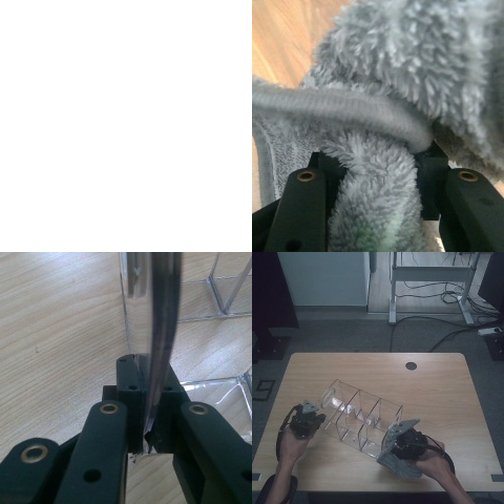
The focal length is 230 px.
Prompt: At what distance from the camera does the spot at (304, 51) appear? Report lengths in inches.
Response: 7.6

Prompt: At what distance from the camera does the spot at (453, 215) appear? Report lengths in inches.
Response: 2.6

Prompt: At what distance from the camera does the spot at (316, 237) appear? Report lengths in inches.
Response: 1.9

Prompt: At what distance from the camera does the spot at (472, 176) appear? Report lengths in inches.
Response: 3.0

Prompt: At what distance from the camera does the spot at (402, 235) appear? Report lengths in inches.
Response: 2.8

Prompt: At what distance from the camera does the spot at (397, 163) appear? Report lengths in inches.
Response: 3.0

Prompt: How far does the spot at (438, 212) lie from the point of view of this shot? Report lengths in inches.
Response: 3.1

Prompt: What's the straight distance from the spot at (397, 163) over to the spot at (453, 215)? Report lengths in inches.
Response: 0.9

